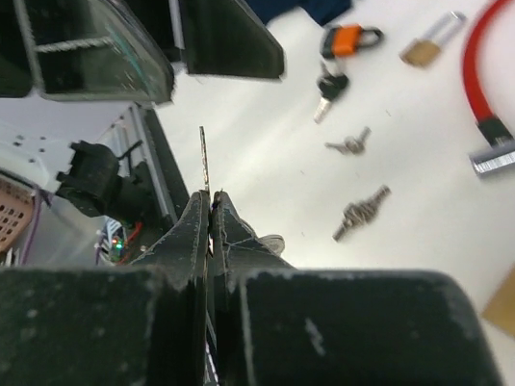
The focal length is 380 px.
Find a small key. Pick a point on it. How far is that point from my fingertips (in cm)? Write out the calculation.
Where the fingertips would meet: at (211, 198), depth ≈ 14.9 cm
Small key: at (358, 213), depth ≈ 35.9 cm
Ahead = object depth - fingertip depth = 35.9 - 14.9 = 21.0 cm
Right of the fingertips ≈ 13.8 cm
Down from the fingertips ≈ 3.8 cm
Distance = sqrt(ahead^2 + right^2 + down^2) = sqrt(21.0^2 + 13.8^2 + 3.8^2) = 25.4 cm
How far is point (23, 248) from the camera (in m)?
0.804
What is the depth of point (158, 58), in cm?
12.9
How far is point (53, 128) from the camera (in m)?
0.810
